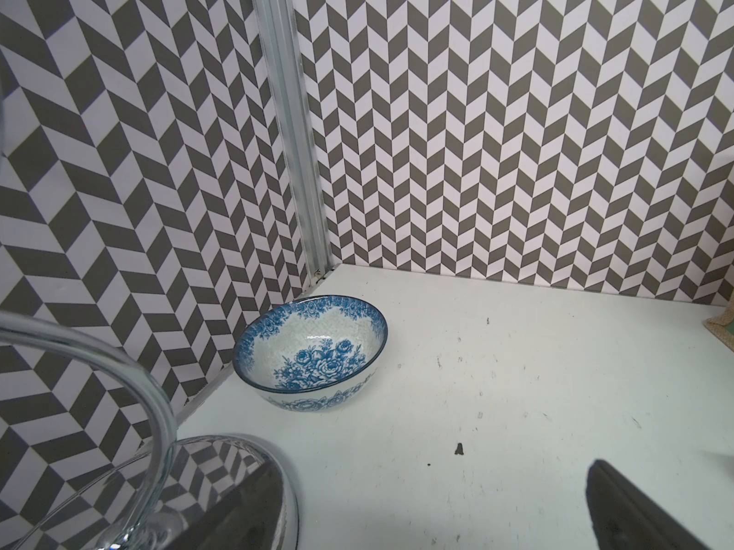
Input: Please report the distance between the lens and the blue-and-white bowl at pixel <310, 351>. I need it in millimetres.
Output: 356 millimetres.
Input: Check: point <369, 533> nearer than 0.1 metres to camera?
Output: No.
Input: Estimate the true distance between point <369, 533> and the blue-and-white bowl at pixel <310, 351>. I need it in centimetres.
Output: 18.5 centimetres.
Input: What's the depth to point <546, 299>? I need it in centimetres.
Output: 41.5 centimetres.
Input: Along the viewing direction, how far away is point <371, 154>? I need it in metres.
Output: 0.485 metres.
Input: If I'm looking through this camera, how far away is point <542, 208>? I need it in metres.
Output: 0.427 metres.
